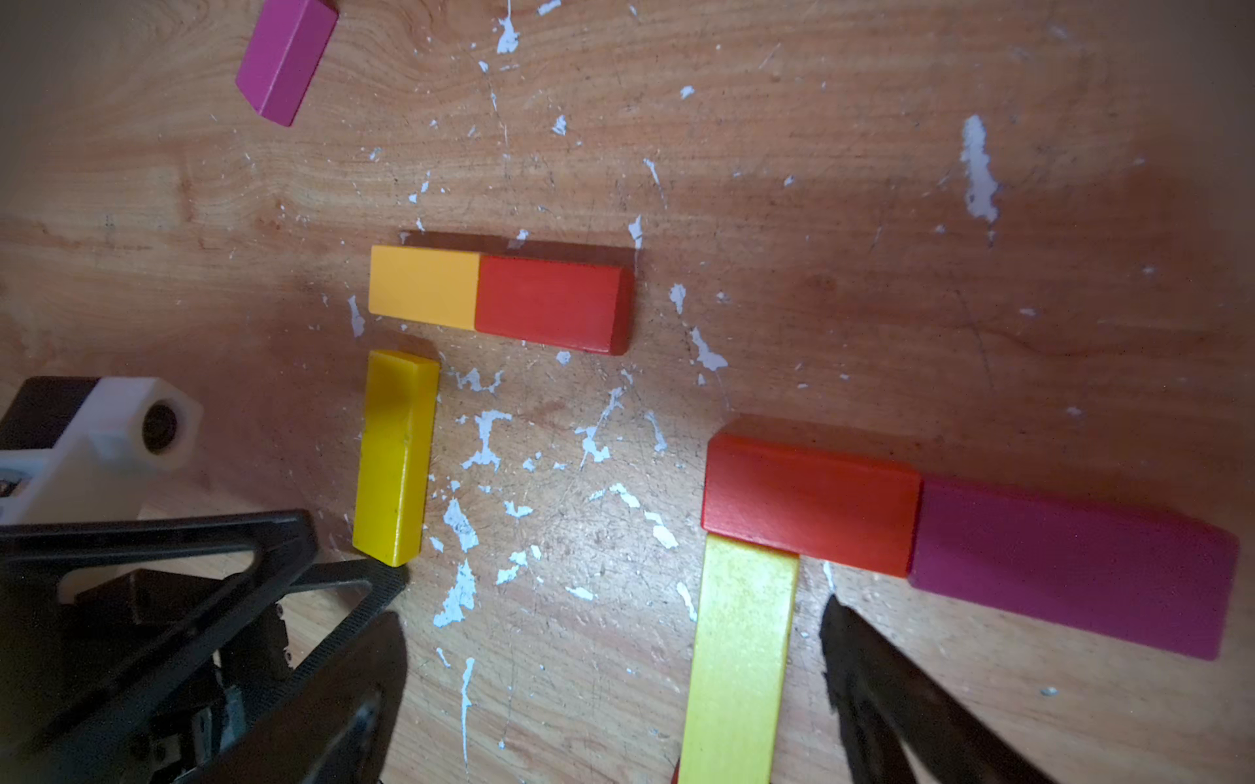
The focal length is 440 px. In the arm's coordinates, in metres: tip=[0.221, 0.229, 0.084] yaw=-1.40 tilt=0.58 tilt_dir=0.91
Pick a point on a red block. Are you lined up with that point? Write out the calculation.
Red block: at (555, 303)
Where the gripper would land: (696, 523)
Offset right in the picture ≈ -0.049 m
Offset up in the picture ≈ 0.074 m
Picture right, in the arm's axes = (cos(yaw), sin(yaw)) = (cos(-1.40), sin(-1.40)) = (0.170, -0.985)
Picture up, in the arm's axes = (-sin(yaw), cos(yaw)) = (0.985, 0.170)
Move = offset right × picture right + offset up × picture up = -0.049 × (0.170, -0.985) + 0.074 × (0.985, 0.170) = (0.065, 0.061) m
Target = tip + move = (0.221, 0.229) + (0.065, 0.061) = (0.286, 0.290) m
Length of the move = √(0.065² + 0.061²) = 0.089 m
Lined up (within 0.02 m)? 0.089 ≥ 0.02, so no
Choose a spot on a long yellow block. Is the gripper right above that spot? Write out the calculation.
Long yellow block: at (425, 284)
Where the gripper would land: (696, 523)
Offset right in the picture ≈ -0.113 m
Offset up in the picture ≈ 0.085 m
Picture right, in the arm's axes = (cos(yaw), sin(yaw)) = (cos(-1.40), sin(-1.40)) = (0.170, -0.985)
Picture up, in the arm's axes = (-sin(yaw), cos(yaw)) = (0.985, 0.170)
Move = offset right × picture right + offset up × picture up = -0.113 × (0.170, -0.985) + 0.085 × (0.985, 0.170) = (0.065, 0.126) m
Target = tip + move = (0.221, 0.229) + (0.065, 0.126) = (0.286, 0.355) m
Length of the move = √(0.065² + 0.126²) = 0.142 m
Lined up (within 0.02 m)? 0.142 ≥ 0.02, so no
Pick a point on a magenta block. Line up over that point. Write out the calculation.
Magenta block: at (1121, 573)
Where the gripper would land: (696, 523)
Offset right in the picture ≈ 0.106 m
Offset up in the picture ≈ 0.008 m (measured in the arm's xy plane; from this camera angle, the point appears below the landing spot)
Picture right, in the arm's axes = (cos(yaw), sin(yaw)) = (cos(-1.40), sin(-1.40)) = (0.170, -0.985)
Picture up, in the arm's axes = (-sin(yaw), cos(yaw)) = (0.985, 0.170)
Move = offset right × picture right + offset up × picture up = 0.106 × (0.170, -0.985) + 0.008 × (0.985, 0.170) = (0.026, -0.103) m
Target = tip + move = (0.221, 0.229) + (0.026, -0.103) = (0.247, 0.126) m
Length of the move = √(0.026² + (-0.103)²) = 0.106 m
Lined up before moving (within 0.02 m)? 0.106 ≥ 0.02, so no
